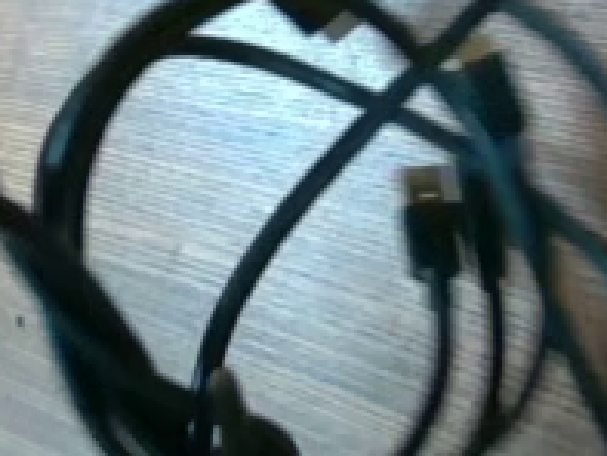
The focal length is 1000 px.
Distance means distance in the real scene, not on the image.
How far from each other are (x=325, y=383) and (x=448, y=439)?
0.141ft

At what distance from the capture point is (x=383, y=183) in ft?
1.005

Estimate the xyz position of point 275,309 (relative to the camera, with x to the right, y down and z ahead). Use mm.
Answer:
(-10, 27, 323)

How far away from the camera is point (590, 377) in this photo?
0.884 ft

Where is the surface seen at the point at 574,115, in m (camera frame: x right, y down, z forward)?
(0.070, -0.029, 0.278)

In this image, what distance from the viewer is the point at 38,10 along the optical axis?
394 mm

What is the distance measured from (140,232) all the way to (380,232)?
0.096 m

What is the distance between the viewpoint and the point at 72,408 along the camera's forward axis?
1.214 feet

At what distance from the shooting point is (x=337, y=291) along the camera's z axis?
312 mm

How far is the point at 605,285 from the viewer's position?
0.884ft

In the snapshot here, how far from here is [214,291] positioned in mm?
337

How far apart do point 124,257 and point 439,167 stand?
12.5 cm

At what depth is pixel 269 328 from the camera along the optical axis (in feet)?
1.065

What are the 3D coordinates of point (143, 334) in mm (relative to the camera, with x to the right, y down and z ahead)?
(-58, 38, 353)

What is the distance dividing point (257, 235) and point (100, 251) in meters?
0.077

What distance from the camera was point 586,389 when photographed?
27.0cm
